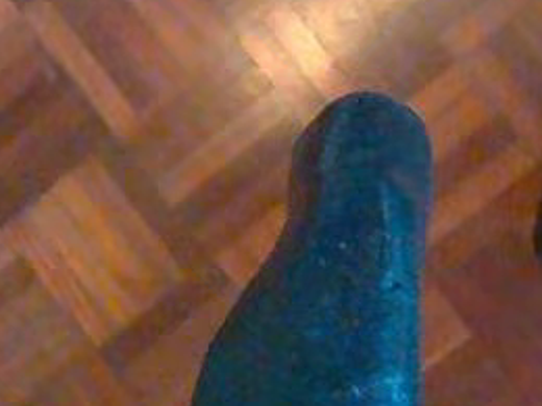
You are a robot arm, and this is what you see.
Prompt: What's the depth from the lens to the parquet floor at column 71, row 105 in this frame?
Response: 706 mm.

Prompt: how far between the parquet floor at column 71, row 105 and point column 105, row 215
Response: 93 mm.

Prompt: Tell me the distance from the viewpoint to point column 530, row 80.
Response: 604 mm.

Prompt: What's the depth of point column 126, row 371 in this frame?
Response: 734 mm.

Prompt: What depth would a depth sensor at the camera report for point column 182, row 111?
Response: 683 mm.

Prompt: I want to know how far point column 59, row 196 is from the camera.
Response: 723 mm.

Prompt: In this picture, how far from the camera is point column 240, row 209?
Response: 686 mm.

